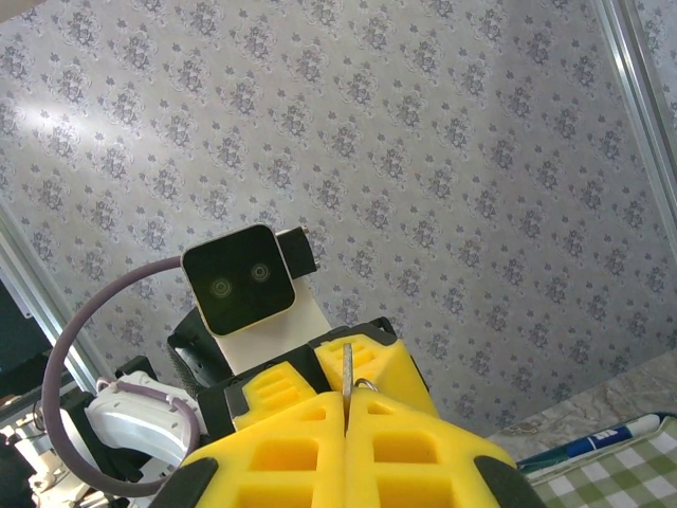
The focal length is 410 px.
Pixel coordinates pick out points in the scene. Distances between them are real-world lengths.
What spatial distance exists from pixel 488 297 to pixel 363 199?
0.920 feet

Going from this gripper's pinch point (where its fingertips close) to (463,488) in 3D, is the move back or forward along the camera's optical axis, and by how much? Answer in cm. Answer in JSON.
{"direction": "back", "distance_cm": 3.8}

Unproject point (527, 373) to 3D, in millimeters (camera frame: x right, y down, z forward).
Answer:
(343, 217, 752)

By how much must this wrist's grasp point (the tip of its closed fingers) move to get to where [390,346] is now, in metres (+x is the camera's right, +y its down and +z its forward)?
(0.016, -0.005, 0.045)

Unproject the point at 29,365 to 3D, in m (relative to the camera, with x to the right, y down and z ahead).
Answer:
(-0.602, 0.215, 0.792)

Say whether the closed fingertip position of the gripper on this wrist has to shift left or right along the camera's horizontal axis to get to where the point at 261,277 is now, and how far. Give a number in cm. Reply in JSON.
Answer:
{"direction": "left", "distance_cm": 3.6}

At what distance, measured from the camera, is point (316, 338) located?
182 mm

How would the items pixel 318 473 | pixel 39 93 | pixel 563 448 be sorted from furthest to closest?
pixel 39 93, pixel 563 448, pixel 318 473

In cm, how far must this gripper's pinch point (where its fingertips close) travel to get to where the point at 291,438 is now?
2.4

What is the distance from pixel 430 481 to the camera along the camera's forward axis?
0.06m

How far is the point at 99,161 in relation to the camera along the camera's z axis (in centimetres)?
65.4

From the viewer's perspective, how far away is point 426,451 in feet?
0.23

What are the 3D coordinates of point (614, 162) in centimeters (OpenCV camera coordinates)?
(46.7, -15.7, 69.7)

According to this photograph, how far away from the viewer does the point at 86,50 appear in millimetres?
626

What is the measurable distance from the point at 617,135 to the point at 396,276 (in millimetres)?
442

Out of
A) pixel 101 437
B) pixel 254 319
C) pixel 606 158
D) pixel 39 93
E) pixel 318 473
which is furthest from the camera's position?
pixel 606 158

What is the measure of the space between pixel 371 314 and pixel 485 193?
282 millimetres

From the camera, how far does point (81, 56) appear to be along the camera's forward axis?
2.059ft

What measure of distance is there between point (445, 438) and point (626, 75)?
0.81m

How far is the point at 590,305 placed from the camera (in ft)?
2.42

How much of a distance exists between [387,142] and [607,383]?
549mm

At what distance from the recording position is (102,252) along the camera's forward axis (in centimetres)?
67.8

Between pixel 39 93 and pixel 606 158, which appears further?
pixel 606 158

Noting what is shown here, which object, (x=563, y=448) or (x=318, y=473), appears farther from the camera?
(x=563, y=448)

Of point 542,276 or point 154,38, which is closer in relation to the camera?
point 154,38

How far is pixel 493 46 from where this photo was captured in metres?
0.66

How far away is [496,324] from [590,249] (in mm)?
210
